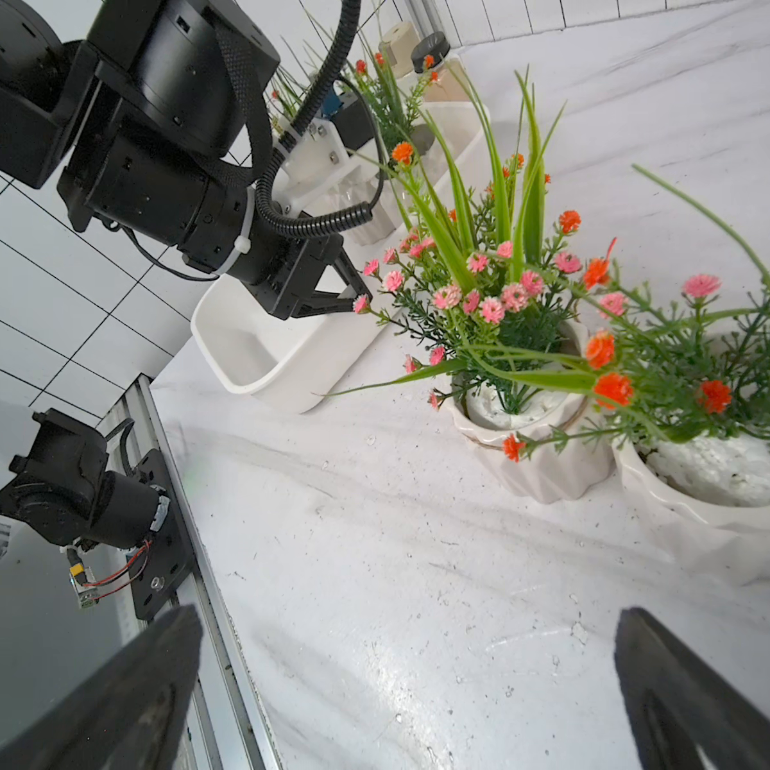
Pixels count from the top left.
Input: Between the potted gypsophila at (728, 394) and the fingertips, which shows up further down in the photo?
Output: The fingertips
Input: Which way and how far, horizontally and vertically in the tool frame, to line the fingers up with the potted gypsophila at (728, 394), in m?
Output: Right by 0.100 meters, up by 0.025 meters
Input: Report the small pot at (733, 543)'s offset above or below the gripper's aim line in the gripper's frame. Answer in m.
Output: Down by 0.037 meters
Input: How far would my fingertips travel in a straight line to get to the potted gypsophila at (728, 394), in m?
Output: About 0.118 meters
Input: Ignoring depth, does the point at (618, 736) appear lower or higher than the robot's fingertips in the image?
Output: Lower
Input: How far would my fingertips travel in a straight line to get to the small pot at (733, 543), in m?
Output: About 0.144 meters
